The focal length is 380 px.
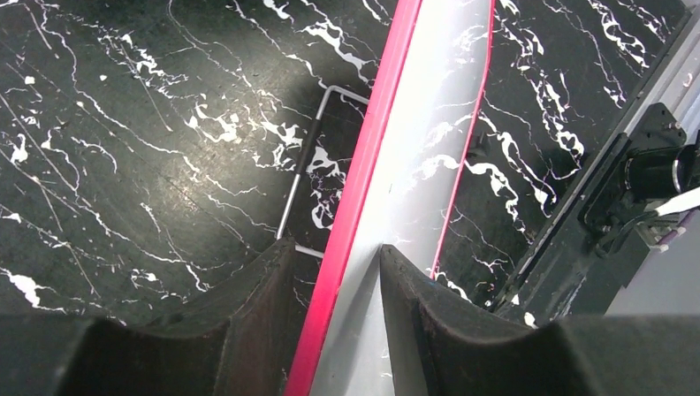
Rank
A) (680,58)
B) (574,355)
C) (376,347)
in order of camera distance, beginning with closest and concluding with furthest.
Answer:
(574,355)
(376,347)
(680,58)

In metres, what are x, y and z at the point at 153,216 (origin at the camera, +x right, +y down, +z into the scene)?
(-0.159, 0.015, 0.304)

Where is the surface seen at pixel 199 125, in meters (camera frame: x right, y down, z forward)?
(-0.126, -0.061, 0.317)

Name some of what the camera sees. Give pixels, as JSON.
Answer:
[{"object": "wire stand", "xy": [309, 145]}]

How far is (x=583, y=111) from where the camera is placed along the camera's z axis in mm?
456

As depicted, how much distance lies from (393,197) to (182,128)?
23.7 centimetres

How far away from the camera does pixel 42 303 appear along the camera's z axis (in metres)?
0.278

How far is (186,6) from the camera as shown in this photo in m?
0.316

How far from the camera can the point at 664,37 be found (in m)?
0.503

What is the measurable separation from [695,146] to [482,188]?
0.216 metres

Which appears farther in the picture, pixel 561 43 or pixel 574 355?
pixel 561 43

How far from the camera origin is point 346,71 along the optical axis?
1.182 feet

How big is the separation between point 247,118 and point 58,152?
145mm

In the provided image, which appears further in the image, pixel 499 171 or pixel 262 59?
pixel 499 171

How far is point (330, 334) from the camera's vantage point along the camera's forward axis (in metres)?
0.114

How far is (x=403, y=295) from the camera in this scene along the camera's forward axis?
0.092 metres

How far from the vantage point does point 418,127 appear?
149mm

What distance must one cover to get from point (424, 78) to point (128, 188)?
0.852 ft
